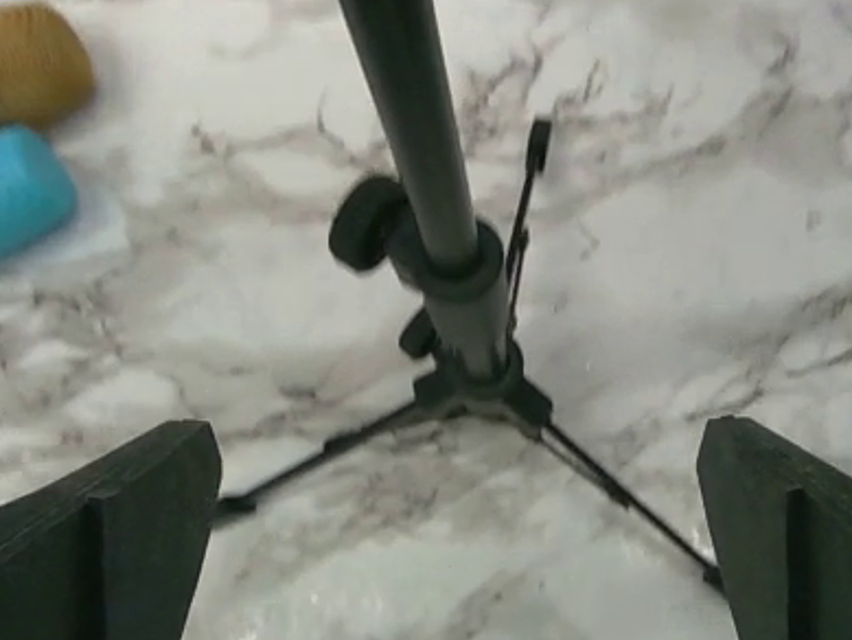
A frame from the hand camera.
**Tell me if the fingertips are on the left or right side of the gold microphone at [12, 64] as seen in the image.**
Right.

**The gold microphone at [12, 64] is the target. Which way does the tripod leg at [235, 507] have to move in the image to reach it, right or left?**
Left.

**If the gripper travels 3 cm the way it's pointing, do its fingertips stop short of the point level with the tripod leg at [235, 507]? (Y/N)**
Y.

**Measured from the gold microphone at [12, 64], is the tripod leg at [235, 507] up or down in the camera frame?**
Down.

